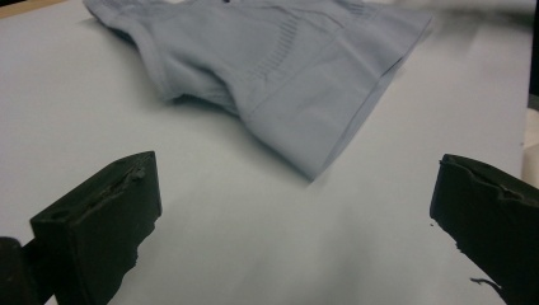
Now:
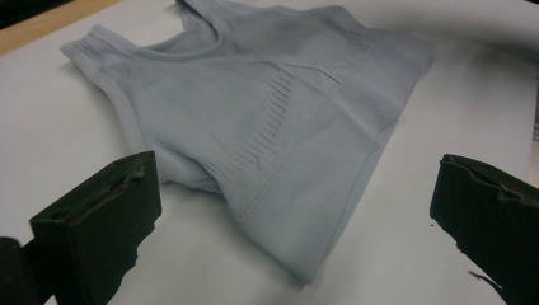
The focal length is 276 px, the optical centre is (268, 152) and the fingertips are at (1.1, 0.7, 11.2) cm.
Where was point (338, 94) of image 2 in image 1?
[342, 35]
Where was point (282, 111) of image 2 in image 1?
[289, 43]
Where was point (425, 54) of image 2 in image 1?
[422, 21]
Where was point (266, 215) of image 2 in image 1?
[273, 116]
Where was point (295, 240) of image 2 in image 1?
[300, 140]
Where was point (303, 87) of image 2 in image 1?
[309, 26]
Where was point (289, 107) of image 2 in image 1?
[295, 41]
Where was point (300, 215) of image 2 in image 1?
[305, 122]
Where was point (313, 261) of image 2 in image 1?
[316, 159]
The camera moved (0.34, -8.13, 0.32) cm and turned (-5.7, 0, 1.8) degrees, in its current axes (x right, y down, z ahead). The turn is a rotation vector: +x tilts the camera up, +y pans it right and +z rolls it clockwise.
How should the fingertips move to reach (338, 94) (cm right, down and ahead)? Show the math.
Same point in image 1: (342, 35)
Lens distortion: small
Corrected for the turn = (342, 35) rotated by (5.7, 0, -1.8) degrees = (341, -1)
Shift in y = -1 - 94 = -95 px
Pixels from centre = -1 - 152 = -153 px
Depth = (focal length · move down - pixels from centre · move ahead) / shift = (276 · (-8.13) - (-153) · 0.32) / (-95) = (-2243.88 - (-48.96)) / (-95) = -2194.92 / (-95) = 23.1 cm
Right of the camera = (x - centre x) · depth / focal length = (338 - 268) · 23.1 / 276 = 5.9 cm
Down from the camera = (y - centre y) · depth / focal length = (94 - 152) · 23.1 / 276 = -4.9 cm
Offset = (right, down, depth) - fingertips = (5.9, -4.9, 23.1) - (1.1, 0.7, 11.2) = (4.8, -5.6, 11.9) cm
Between the fingers? no
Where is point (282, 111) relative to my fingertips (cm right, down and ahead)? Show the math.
Same point in image 1: (289, 43)
Lens distortion: small
Corrected for the turn = (289, 43) rotated by (5.7, 0, -1.8) degrees = (286, 9)
Shift in y = 9 - 111 = -102 px
Pixels from centre = 9 - 152 = -143 px
Depth = (focal length · move down - pixels from centre · move ahead) / shift = (276 · (-8.13) - (-143) · 0.32) / (-102) = (-2243.88 - (-45.76)) / (-102) = -2198.12 / (-102) = 21.6 cm
Right of the camera = (x - centre x) · depth / focal length = (282 - 268) · 21.6 / 276 = 1.1 cm
Down from the camera = (y - centre y) · depth / focal length = (111 - 152) · 21.6 / 276 = -3.2 cm
Offset = (right, down, depth) - fingertips = (1.1, -3.2, 21.6) - (1.1, 0.7, 11.2) = (0.0, -3.9, 10.4) cm
Between the fingers? no
